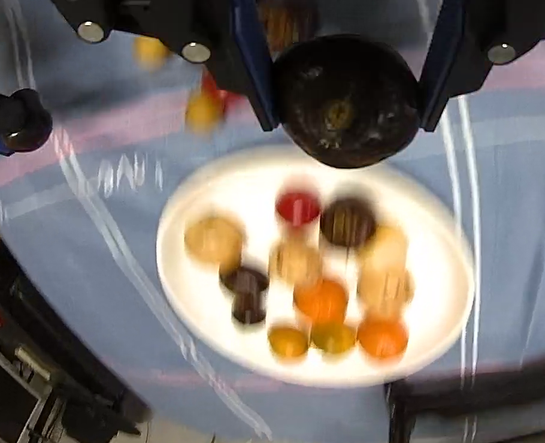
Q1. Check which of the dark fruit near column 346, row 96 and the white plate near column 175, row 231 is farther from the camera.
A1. The white plate.

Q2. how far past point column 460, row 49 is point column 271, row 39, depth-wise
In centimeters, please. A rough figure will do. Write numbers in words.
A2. Eleven centimetres.

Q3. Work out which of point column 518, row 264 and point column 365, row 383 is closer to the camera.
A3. Point column 518, row 264.

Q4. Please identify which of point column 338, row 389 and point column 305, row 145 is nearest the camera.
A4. Point column 305, row 145.

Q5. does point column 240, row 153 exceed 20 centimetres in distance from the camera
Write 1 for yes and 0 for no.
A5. 1

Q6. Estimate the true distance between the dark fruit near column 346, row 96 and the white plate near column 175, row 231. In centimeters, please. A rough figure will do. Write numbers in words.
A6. Twenty-one centimetres.

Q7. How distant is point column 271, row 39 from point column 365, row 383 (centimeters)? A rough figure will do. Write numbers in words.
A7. Thirty-seven centimetres.

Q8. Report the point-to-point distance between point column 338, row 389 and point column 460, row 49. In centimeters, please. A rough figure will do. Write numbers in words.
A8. Forty-one centimetres.

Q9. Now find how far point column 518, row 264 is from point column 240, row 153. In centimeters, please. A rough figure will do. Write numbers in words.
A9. Twenty-three centimetres.

